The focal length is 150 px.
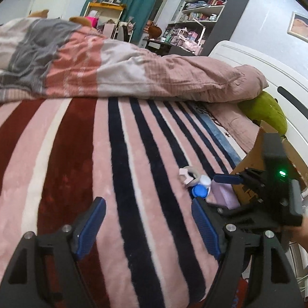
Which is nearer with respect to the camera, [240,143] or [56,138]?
[56,138]

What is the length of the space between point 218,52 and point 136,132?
4.733 ft

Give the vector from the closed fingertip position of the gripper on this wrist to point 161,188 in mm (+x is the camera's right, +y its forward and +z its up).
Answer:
(17, 108, -18)

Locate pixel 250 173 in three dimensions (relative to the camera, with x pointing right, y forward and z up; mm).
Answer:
(173, 217, -32)

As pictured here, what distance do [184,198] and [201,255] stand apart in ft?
0.341

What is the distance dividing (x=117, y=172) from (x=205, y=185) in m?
0.165

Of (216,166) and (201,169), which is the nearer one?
(201,169)

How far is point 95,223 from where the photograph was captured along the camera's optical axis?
8.7cm

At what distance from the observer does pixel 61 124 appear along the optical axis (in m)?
0.250

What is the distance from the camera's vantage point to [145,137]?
1.061ft

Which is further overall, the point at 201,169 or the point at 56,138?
the point at 201,169

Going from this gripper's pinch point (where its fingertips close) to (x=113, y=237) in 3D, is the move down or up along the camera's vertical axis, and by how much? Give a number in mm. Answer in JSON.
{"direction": "down", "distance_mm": 60}

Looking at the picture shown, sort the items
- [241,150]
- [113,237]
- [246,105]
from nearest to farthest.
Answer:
[113,237], [241,150], [246,105]

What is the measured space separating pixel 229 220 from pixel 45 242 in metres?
0.182

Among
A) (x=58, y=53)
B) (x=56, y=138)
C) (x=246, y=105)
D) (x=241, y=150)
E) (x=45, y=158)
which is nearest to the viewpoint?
(x=45, y=158)

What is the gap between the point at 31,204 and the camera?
0.128 m

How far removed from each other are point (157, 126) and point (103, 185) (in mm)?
233

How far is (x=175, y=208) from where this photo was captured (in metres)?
0.219

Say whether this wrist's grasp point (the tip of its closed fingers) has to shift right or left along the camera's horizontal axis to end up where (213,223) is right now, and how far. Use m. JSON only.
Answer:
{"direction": "right", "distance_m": 0.043}

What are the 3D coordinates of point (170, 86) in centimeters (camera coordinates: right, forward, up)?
(5.8, 46.0, 23.2)

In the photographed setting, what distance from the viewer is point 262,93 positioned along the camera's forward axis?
0.610 metres

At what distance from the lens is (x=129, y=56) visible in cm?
39.7

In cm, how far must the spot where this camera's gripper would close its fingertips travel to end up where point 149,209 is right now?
8.1

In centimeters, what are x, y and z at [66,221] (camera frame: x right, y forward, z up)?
(-10.4, 13.7, -8.0)

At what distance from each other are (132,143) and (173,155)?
0.093 metres

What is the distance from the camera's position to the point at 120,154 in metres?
0.256

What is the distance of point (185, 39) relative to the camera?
4.131 ft
